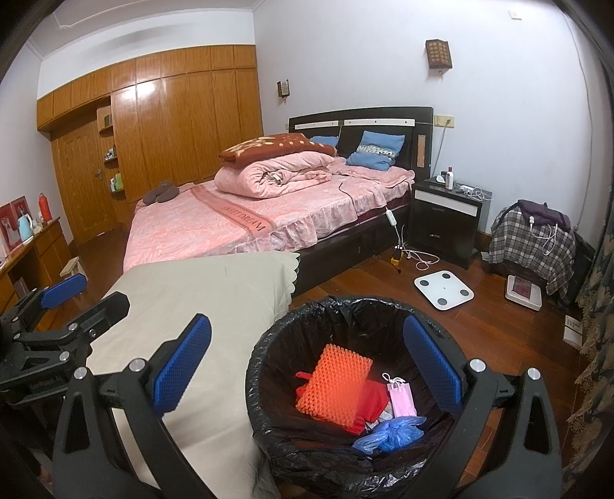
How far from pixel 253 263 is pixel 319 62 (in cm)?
255.5

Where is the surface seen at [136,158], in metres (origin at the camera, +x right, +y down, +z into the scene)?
(-2.352, -1.276, 2.409)

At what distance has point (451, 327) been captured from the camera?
920mm

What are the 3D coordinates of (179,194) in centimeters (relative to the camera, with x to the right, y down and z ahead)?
(-117.0, -52.0, 186.8)

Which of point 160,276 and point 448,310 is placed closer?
point 160,276

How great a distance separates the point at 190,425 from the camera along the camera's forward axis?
240 millimetres

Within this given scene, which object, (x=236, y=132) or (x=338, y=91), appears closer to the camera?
(x=338, y=91)

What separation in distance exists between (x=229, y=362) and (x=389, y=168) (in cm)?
171.2

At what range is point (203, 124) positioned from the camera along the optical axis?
9.269ft

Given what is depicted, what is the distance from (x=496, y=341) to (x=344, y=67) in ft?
8.31

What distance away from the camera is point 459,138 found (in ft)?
4.27

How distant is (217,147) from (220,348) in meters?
3.44

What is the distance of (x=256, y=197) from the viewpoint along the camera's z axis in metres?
1.33

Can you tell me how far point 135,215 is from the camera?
1.58 metres

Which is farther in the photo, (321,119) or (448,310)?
(321,119)

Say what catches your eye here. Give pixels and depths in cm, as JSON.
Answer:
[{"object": "crumpled blue bag", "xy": [391, 429], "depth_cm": 28.0}, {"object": "white bathroom scale", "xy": [443, 289], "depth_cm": 114.6}, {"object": "dark wooden floor", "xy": [499, 326], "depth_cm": 83.7}, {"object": "bed", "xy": [238, 227], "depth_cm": 104.3}, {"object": "trash bin", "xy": [345, 307], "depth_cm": 41.7}, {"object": "pink face mask", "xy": [401, 395], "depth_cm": 33.9}]

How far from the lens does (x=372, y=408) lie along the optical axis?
33.4cm

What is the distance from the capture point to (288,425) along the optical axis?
0.24 meters
